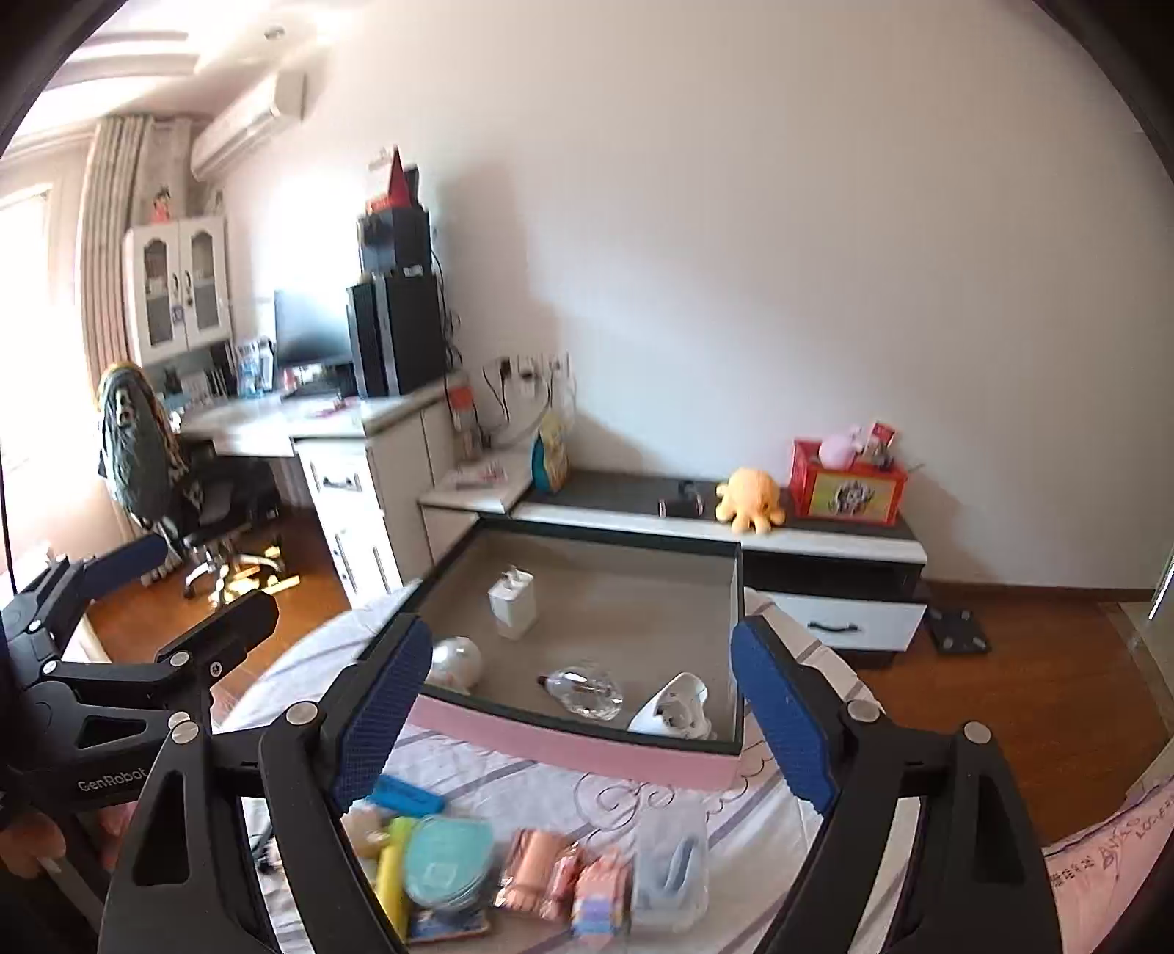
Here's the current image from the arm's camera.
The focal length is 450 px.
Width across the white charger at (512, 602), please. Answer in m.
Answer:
0.041 m
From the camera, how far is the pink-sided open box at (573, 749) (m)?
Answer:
0.264 m
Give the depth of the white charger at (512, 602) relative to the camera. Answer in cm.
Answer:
37.5 cm
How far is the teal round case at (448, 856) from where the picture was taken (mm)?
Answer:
190 mm
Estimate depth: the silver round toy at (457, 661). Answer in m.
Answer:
0.318 m
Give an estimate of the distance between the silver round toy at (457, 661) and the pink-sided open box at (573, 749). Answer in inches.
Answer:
4.4 in
